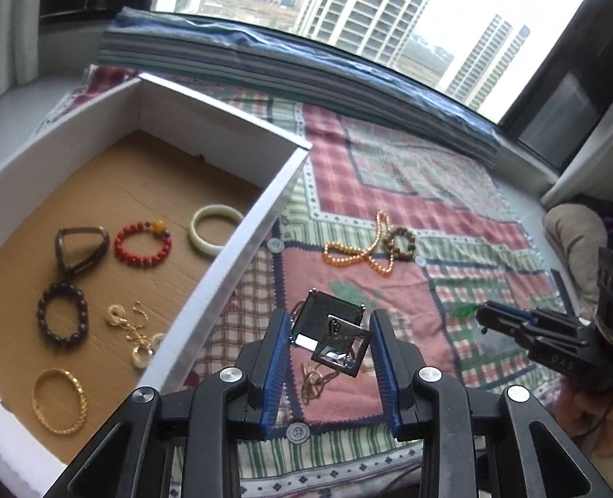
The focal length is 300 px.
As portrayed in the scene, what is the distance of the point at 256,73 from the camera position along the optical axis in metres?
0.601

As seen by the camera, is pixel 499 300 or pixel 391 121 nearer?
pixel 499 300

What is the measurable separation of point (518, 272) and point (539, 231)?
0.418m

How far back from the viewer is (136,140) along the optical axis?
41.9 centimetres

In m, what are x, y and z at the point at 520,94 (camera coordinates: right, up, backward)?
(0.804, 0.588, -0.805)

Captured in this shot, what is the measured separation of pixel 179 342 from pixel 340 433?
7.62 inches

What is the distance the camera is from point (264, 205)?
0.972 feet

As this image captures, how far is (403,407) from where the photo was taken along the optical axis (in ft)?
0.218

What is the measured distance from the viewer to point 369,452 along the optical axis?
26.4 cm

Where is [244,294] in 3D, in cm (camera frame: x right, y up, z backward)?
(-7.1, -5.1, -33.6)

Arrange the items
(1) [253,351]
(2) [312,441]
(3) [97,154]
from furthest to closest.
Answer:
1. (3) [97,154]
2. (2) [312,441]
3. (1) [253,351]

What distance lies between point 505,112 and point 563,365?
1113 mm

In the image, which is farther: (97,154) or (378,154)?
(378,154)

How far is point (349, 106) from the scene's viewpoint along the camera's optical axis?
0.691m

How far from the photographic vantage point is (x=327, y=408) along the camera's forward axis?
0.920 ft

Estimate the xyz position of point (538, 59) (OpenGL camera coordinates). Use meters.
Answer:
(0.852, 0.711, -0.687)

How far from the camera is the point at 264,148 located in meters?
0.397

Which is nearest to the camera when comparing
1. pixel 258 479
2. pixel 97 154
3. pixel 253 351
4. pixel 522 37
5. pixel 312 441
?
pixel 253 351

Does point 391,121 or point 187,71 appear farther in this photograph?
point 391,121

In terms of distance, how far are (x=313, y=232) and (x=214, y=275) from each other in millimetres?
225

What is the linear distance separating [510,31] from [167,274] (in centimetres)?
117.0

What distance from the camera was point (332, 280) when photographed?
1.299ft
